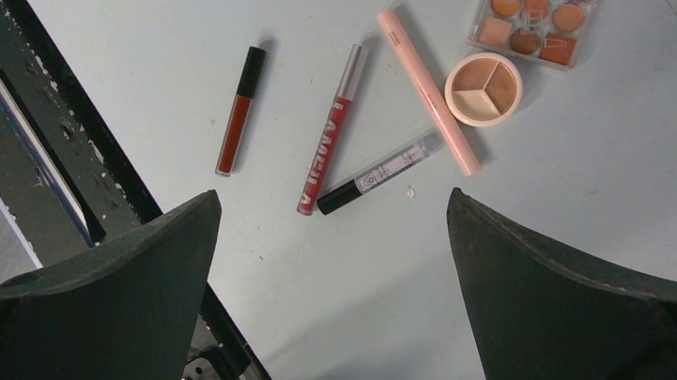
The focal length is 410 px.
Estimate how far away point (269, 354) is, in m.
0.34
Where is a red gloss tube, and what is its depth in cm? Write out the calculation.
Position in the image: (353, 72)
Opposite edges: (302, 214), (362, 47)
Size in the image = sqrt((362 - 302)**2 + (214 - 47)**2) = 177 px
True size ~ 13.2 cm
Distance from the camera = focal length * true size / size in the image = 410 * 13.2 / 177 = 30.6 cm
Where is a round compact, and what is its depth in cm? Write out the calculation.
Position in the image: (483, 83)
Opposite edges: (445, 89), (521, 89)
Size in the image = 521 - 445 = 76 px
True size ~ 4.8 cm
Distance from the camera = focal length * true size / size in the image = 410 * 4.8 / 76 = 25.9 cm
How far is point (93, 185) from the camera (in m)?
0.36
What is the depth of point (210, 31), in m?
0.33
